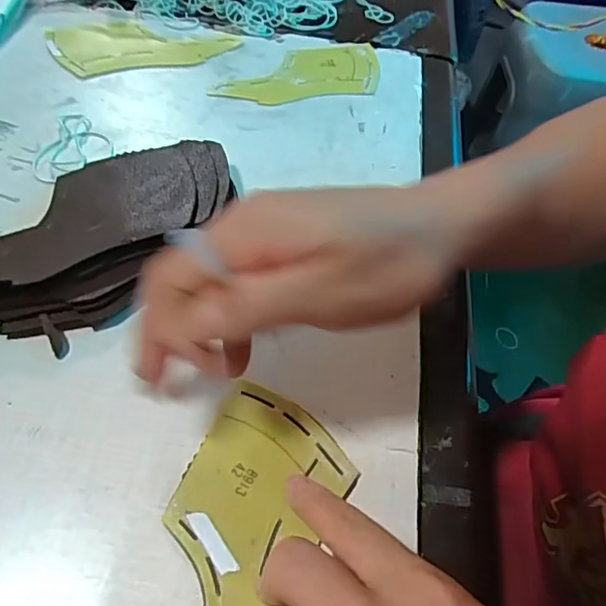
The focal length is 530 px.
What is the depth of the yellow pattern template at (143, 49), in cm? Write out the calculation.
Opposite edges: (53, 57), (239, 37)
Actual size: about 16.0 cm
Size in pixels = sqrt((239 - 53)^2 + (57 - 37)^2) = 187 px
Depth = focal length * actual size / size in pixels = 530 * 16.0 / 187 = 45.3 cm
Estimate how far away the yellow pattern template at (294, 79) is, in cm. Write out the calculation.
Opposite edges: (208, 93), (379, 73)
Actual size: about 14.4 cm
Size in pixels = sqrt((379 - 208)^2 + (93 - 73)^2) = 172 px
Depth = focal length * actual size / size in pixels = 530 * 14.4 / 172 = 44.4 cm
